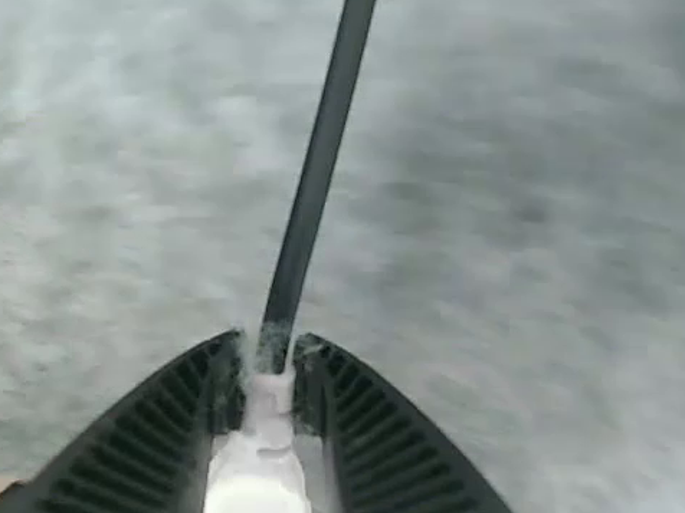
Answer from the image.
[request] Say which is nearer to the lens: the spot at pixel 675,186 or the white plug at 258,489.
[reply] The white plug at 258,489
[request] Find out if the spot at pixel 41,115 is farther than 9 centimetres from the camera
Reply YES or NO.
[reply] YES
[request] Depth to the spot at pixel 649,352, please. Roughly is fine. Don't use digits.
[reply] Twenty-one centimetres
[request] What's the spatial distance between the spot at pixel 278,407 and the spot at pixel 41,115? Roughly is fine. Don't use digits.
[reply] Ten centimetres
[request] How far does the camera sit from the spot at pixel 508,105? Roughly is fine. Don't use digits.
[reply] Seventeen centimetres
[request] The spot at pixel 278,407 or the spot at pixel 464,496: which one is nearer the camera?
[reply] The spot at pixel 464,496
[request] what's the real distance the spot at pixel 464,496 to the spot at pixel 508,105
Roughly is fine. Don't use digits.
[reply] Eleven centimetres
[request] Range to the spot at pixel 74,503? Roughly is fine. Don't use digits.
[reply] Eight centimetres
